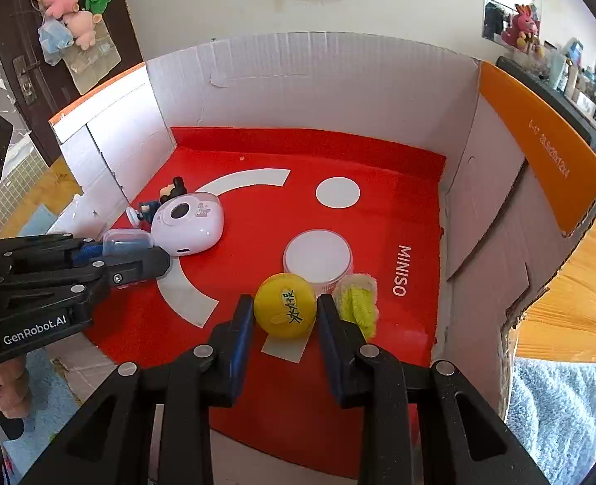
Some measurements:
In this image, the depth of the surface at 191,322 is roughly 12.9 centimetres.
Looking through the camera, the surface at 443,208 is about 16.2 centimetres away.
The 3D distance between the surface at 191,322 and the surface at 155,103 comes to 21.2 centimetres.
From the camera's viewpoint, the farther of the surface at 249,29 and the surface at 155,260 is the surface at 249,29.
The distance separating the surface at 249,29 and the surface at 155,260 is roughly 121.7 centimetres.
The range from the camera to the surface at 138,344 is 11.9 centimetres.
The segment joining the surface at 163,141 and the surface at 138,344 has a length of 20.0 centimetres.
Seen from the camera, the surface at 163,141 lies at a depth of 22.3 centimetres.
